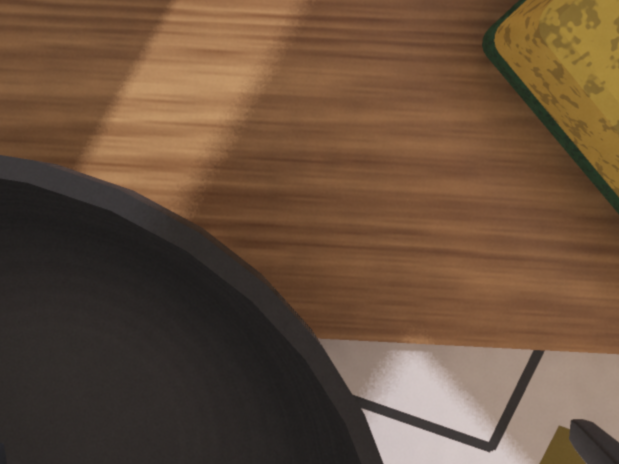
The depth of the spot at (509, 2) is 12 centimetres.
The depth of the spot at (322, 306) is 13 centimetres.
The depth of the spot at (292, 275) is 13 centimetres.
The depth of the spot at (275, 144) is 12 centimetres.
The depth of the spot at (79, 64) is 11 centimetres.
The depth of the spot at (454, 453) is 14 centimetres.
